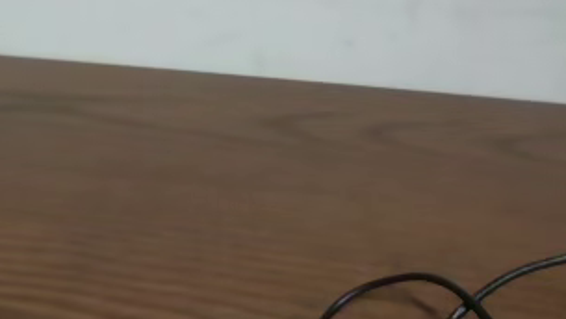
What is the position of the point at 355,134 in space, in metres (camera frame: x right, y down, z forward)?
(0.063, -0.021, 0.523)

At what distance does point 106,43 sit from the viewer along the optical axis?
0.612 metres

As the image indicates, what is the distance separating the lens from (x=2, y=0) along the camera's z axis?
59.8 centimetres

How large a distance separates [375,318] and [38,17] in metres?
0.460

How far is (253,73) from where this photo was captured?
0.618 m

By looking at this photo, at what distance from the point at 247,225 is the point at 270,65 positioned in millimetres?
254

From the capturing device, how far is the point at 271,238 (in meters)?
0.390

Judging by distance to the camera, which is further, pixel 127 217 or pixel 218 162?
pixel 218 162

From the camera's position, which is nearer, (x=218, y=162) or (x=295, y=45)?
(x=218, y=162)

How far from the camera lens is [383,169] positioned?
47.5cm

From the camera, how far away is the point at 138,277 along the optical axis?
0.351 metres

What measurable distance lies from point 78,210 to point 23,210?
1.41 inches

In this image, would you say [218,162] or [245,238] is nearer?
[245,238]

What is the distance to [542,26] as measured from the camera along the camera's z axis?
576mm

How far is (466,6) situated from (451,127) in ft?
0.392

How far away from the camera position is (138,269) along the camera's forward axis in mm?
356

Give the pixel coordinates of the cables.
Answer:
[470,299]

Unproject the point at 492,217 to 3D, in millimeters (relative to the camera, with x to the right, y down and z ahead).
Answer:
(149, 42, 424)
